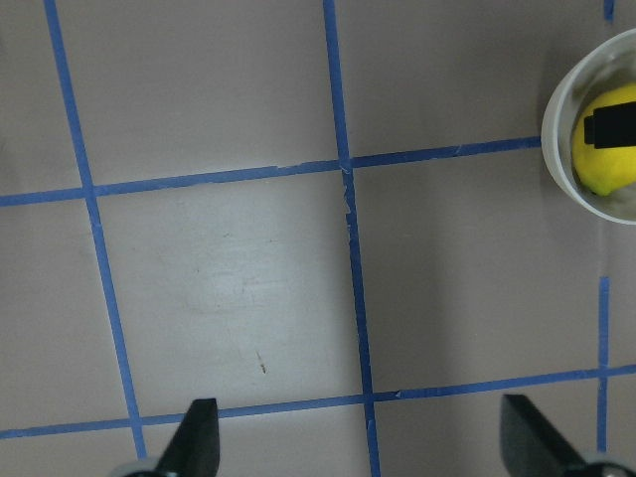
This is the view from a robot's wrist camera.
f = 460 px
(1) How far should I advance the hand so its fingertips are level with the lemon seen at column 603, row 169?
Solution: roughly 23 cm
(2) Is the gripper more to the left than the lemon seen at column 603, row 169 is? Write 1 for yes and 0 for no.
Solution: 1
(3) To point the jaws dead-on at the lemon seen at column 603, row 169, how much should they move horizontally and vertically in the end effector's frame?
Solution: right: 22 cm, up: 9 cm
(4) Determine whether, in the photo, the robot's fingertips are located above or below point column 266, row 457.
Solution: above
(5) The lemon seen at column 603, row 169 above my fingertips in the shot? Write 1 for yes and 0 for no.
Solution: 1
